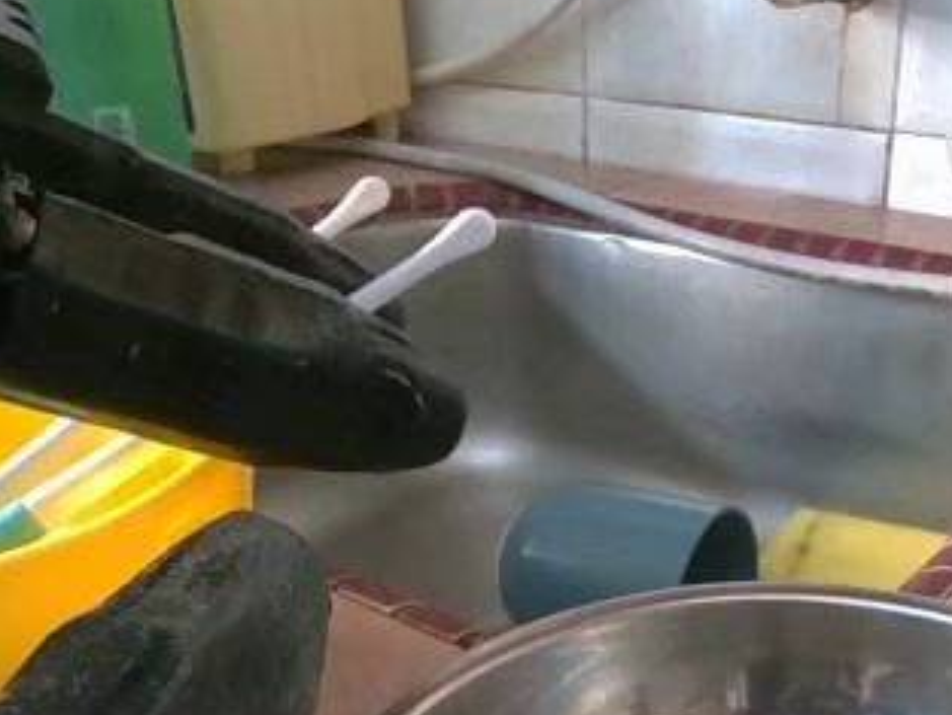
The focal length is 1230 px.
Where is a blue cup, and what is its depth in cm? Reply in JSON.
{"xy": [585, 543], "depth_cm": 49.3}
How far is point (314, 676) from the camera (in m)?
0.10
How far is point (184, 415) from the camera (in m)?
0.16
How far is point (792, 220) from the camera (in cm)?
58.4
